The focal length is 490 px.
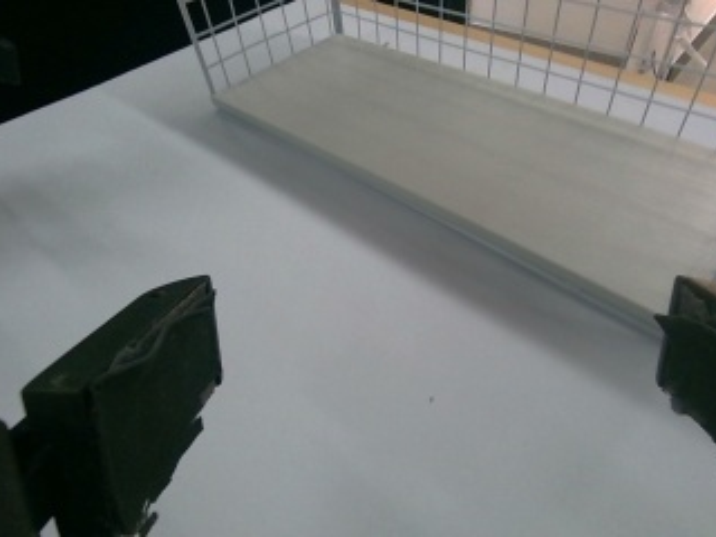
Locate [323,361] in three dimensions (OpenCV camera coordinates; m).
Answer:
(-0.017, 0.047, 0.249)

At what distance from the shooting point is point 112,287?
30.5 centimetres

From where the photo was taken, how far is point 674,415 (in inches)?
8.01

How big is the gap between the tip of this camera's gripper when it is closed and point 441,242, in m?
0.185

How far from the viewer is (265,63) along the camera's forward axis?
0.482 m

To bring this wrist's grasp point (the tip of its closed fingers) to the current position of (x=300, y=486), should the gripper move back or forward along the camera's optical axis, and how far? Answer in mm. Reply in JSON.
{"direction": "forward", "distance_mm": 98}

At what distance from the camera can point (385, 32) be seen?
500 millimetres

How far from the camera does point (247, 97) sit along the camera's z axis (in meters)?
0.416

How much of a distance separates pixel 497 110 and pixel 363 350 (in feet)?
0.717

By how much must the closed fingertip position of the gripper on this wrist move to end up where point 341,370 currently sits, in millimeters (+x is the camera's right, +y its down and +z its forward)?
(-25, 44, 132)

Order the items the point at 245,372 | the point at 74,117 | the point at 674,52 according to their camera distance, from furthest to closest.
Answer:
the point at 674,52 → the point at 74,117 → the point at 245,372

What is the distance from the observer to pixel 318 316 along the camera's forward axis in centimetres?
26.9

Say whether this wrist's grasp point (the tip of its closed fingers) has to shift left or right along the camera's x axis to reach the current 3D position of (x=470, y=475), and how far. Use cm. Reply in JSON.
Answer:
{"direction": "right", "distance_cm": 3.0}

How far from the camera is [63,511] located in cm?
6.3

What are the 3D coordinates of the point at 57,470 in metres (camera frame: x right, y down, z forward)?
(-0.036, 0.025, 0.062)

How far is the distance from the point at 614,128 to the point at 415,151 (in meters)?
0.140

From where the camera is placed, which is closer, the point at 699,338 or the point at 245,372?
the point at 699,338

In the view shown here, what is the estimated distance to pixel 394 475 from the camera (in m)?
0.205

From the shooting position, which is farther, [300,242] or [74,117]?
[74,117]

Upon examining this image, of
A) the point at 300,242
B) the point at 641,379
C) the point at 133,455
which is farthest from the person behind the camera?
the point at 300,242

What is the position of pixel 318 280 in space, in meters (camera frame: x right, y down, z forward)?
(-0.022, 0.007, 0.286)

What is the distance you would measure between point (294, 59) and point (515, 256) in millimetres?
304

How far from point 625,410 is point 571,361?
0.103ft

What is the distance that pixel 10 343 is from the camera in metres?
0.286

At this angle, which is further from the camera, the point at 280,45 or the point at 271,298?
the point at 280,45

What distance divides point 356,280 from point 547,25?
1.706 meters

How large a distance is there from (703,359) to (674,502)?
5.86 inches
